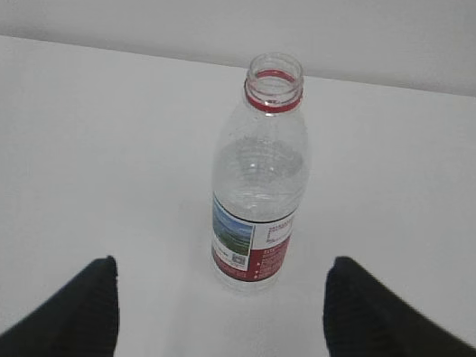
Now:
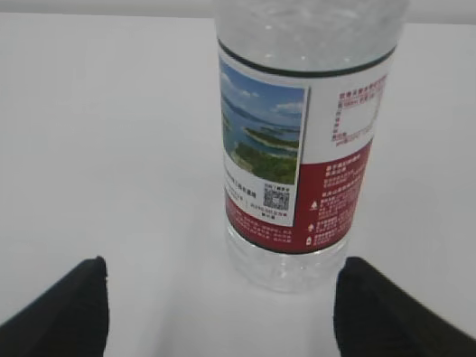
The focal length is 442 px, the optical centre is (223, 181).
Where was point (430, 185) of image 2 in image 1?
[340, 229]
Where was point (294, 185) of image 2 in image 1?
[247, 256]
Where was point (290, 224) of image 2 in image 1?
[245, 270]
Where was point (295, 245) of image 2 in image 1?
[248, 278]
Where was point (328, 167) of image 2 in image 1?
[265, 250]
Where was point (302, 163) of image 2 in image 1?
[251, 249]
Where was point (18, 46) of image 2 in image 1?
[61, 78]
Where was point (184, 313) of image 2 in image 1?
[184, 305]
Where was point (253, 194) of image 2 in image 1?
[226, 255]
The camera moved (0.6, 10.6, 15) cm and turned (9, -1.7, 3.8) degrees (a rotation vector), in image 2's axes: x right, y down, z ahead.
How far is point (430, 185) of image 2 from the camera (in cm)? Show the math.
Match in image 1: (340, 229)
Lens distortion: small
Without the rotation = (340, 229) rotated by (-9, 1.7, -3.8) degrees = (363, 293)
Disparity in y = 293 - 185 = 108 px
Pixels from centre = 293 - 181 = 112 px
Depth = (focal length × move down - pixels from centre × move ahead) / disparity = (442 × 10.6 - 112 × 15) / 108 = (4685.2 - 1680) / 108 = 3005.2 / 108 = 27.8 cm
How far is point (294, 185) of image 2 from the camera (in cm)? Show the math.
Match in image 1: (247, 256)
Lens distortion: small
Without the rotation = (247, 256) rotated by (-9, 1.7, -3.8) degrees = (269, 328)
Disparity in y = 328 - 185 = 143 px
Pixels from centre = 328 - 181 = 147 px
Depth = (focal length × move down - pixels from centre × move ahead) / disparity = (442 × 10.6 - 147 × 15) / 143 = (4685.2 - 2205) / 143 = 2480.2 / 143 = 17.3 cm
